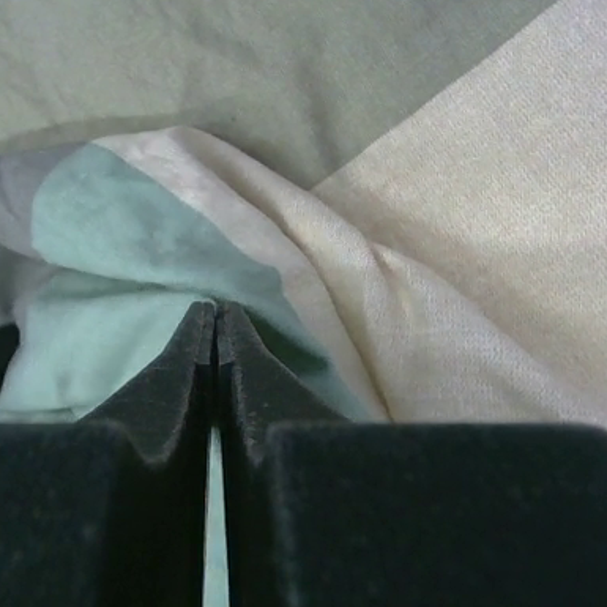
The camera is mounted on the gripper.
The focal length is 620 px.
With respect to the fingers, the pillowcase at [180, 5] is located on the left.
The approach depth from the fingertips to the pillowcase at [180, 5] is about 0.13 m.
